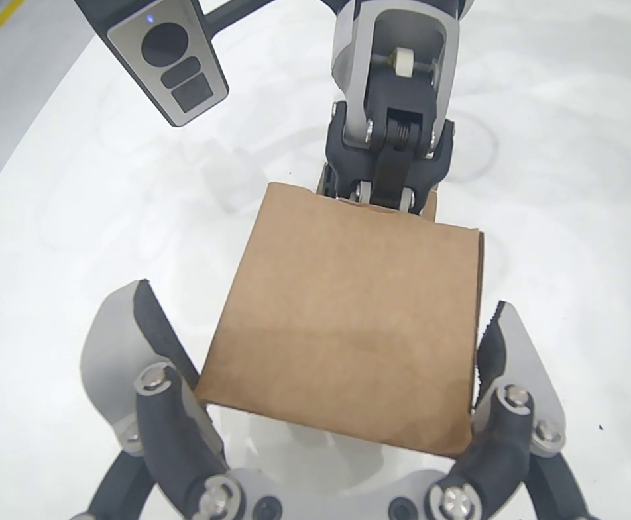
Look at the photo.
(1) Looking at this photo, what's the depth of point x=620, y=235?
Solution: Approx. 0.21m.
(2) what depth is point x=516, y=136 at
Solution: Approx. 0.25m.
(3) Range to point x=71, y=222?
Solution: Approx. 0.21m.
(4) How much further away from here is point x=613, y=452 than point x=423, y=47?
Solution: Approx. 0.02m.
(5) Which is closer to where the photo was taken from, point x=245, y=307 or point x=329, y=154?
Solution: Point x=245, y=307.
